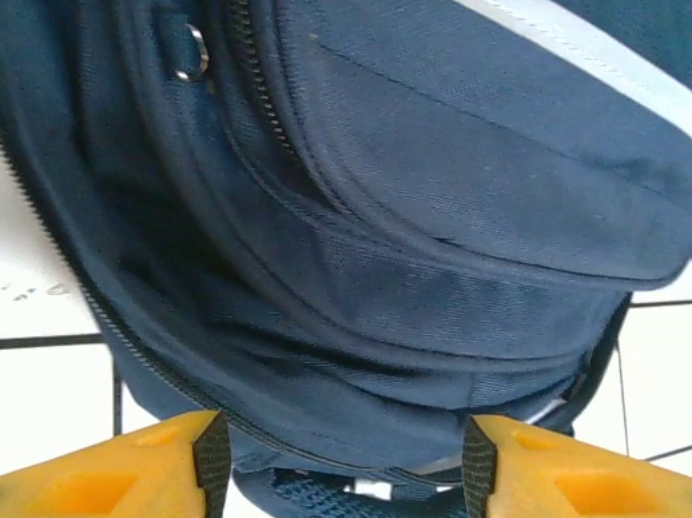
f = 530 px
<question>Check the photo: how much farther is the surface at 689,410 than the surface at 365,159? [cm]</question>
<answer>About 26.6 cm.</answer>
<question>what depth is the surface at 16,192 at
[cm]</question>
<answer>About 18.8 cm.</answer>
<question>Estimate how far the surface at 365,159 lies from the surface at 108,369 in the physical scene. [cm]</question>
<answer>About 14.4 cm.</answer>
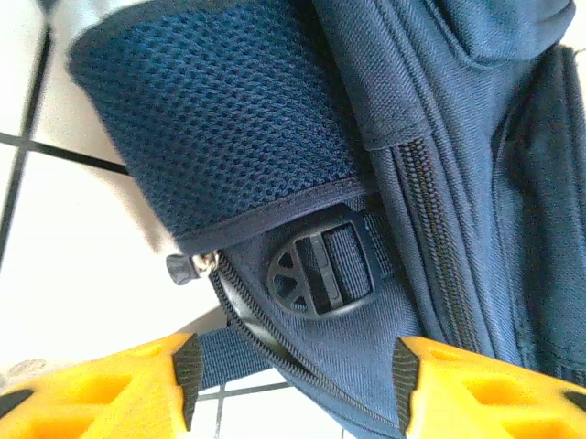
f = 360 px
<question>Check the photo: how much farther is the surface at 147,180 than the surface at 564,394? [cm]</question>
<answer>About 3.8 cm.</answer>
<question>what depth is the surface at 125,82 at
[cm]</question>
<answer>About 9.0 cm.</answer>
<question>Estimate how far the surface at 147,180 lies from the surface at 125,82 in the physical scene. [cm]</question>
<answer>About 2.6 cm.</answer>
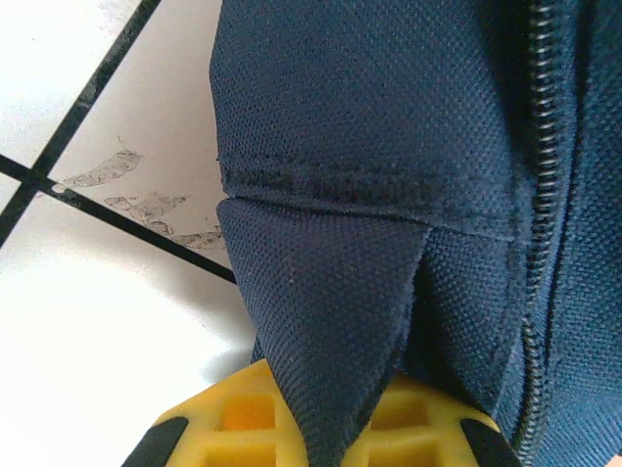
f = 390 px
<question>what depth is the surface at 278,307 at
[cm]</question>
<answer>About 6.1 cm.</answer>
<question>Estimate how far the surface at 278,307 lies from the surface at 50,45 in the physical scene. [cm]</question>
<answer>About 9.4 cm.</answer>
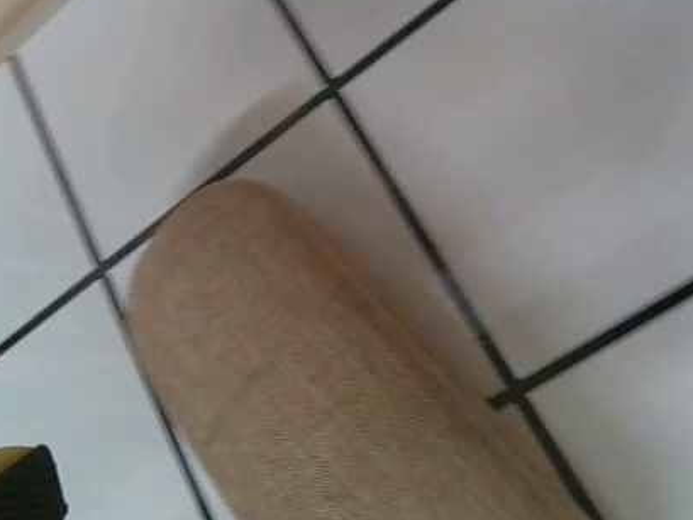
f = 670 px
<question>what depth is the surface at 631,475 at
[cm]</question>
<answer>About 15.7 cm.</answer>
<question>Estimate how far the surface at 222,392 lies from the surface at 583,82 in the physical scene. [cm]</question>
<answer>About 12.0 cm.</answer>
